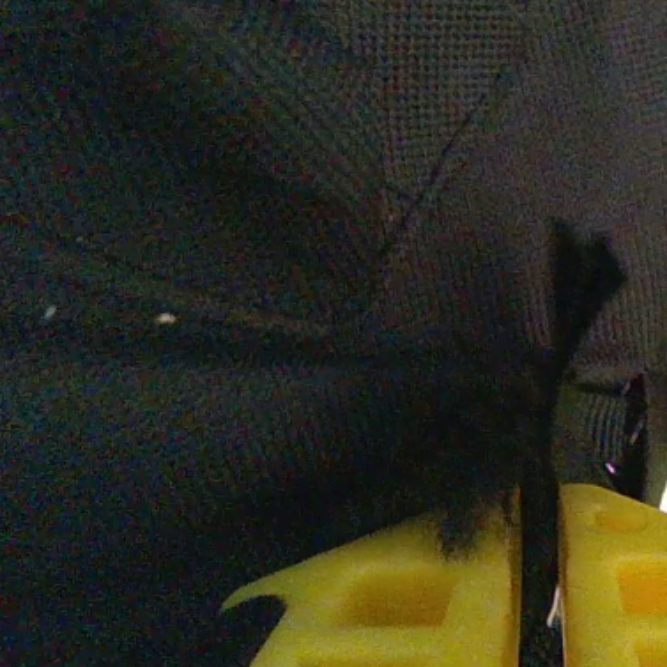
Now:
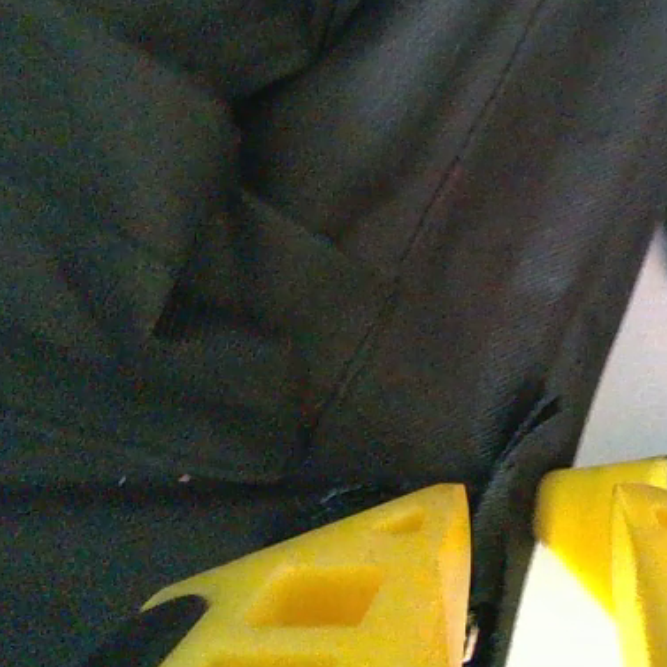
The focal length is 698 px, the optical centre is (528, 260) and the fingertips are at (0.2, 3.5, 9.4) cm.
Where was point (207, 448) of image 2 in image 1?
[215, 269]
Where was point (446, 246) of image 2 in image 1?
out of view
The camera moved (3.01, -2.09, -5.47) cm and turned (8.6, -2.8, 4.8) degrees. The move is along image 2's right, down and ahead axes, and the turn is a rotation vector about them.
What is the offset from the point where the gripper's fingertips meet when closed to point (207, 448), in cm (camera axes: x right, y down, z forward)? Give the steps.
In image 1: (215, 269)
Lens distortion: small
Without the rotation = (215, 269) rotated by (-8.6, 2.8, -4.8) degrees = (257, 398)
Disparity in x = 257 - 207 = 50 px
Pixels from centre = 257 - 528 = -271 px
Depth = (focal length · move right - pixels from centre · move ahead) / disparity = (698 · 3.01 - (-271) · (-5.47)) / 50 = (2100.98 - 1482.37) / 50 = 618.61 / 50 = 12.4 cm
Right of the camera = (x - centre x) · depth / focal length = (207 - 528) · 12.4 / 698 = -5.7 cm
Down from the camera = (y - centre y) · depth / focal length = (448 - 260) · 12.4 / 698 = 3.3 cm
Offset = (right, down, depth) - fingertips = (-5.7, 3.3, 12.4) - (0.2, 3.5, 9.4) = (-5.9, -0.2, 3.0) cm
Is that point where the fingertips would close? no
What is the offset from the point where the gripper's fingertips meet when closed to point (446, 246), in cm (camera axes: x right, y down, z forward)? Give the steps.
In image 1: out of view, so can't triangulate
Estimated depth ≈ 15.2 cm
Right of the camera = (x - centre x) · depth / focal length = (446 - 528) · 15.2 / 698 = -1.8 cm
Down from the camera = (y - centre y) · depth / focal length = (246 - 260) · 15.2 / 698 = -0.3 cm
Offset = (right, down, depth) - fingertips = (-1.8, -0.3, 15.2) - (0.2, 3.5, 9.4) = (-2.0, -3.8, 5.8) cm
Is that point where the fingertips would close? no
